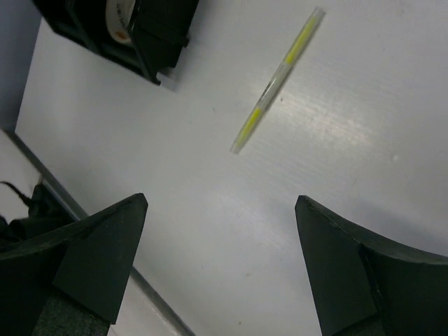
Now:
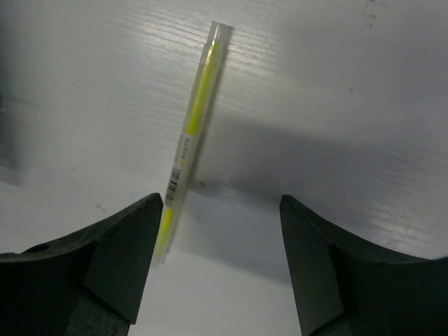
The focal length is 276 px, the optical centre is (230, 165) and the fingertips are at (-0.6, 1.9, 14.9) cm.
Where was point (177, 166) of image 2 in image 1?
[273, 79]
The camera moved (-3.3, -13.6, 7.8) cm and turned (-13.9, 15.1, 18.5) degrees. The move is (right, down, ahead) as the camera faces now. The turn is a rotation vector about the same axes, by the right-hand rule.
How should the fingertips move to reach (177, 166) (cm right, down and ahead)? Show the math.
Match in image 1: (273, 79)
Lens distortion: small
With the camera's turn undone = (273, 79) rotated by (13.9, -15.1, -18.5) degrees = (156, -1)
Parallax in y = -1 − 166 = -167 px
Pixels from centre = -1 − 165 = -166 px
Depth = (focal length × move down − pixels from centre × move ahead) / parallax = (276 × (-13.6) − (-166) × 7.8) / (-167) = (-3753.6 − (-1294.8)) / (-167) = -2458.8 / (-167) = 14.7 cm
Right of the camera = (x − centre x) × depth / focal length = (177 − 230) × 14.7 / 276 = -2.8 cm
Down from the camera = (y − centre y) × depth / focal length = (166 − 165) × 14.7 / 276 = 0.1 cm
Offset = (right, down, depth) − fingertips = (-2.8, 0.1, 14.7) − (-0.6, 1.9, 14.9) = (-2.2, -1.8, -0.2) cm
Between the fingers? maybe
